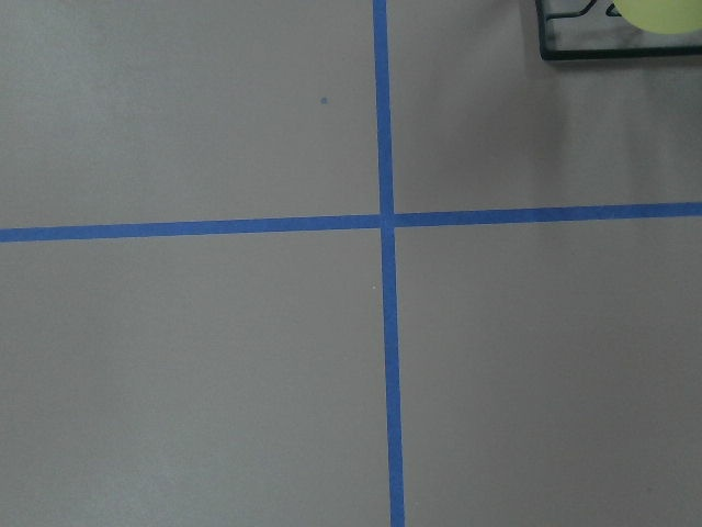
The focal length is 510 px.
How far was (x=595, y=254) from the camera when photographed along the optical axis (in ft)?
1.201

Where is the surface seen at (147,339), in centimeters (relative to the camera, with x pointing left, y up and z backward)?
(15.4, -5.6, -38.5)

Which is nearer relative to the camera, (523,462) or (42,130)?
(523,462)

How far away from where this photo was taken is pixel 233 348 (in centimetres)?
38.1

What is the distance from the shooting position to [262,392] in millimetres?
379

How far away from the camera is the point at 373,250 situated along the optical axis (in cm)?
37.7

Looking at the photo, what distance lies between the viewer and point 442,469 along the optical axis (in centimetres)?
36.9

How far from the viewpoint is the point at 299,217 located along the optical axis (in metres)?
0.380

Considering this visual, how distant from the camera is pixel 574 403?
36.4 centimetres

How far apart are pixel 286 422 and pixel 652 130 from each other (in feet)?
1.116

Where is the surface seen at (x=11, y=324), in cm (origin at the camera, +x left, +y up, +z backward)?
(26.3, -4.6, -39.2)

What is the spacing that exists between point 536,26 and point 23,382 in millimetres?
471

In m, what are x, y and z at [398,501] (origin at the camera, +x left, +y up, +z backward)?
(-0.035, -0.171, -0.370)

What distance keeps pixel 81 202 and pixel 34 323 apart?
3.93 inches

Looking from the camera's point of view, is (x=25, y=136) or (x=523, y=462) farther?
(x=25, y=136)

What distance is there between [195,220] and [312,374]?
0.146m

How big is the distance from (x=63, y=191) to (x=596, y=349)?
1.365 feet

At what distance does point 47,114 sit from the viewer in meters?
0.395

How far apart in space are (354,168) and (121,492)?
301 mm

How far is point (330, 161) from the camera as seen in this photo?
0.380m
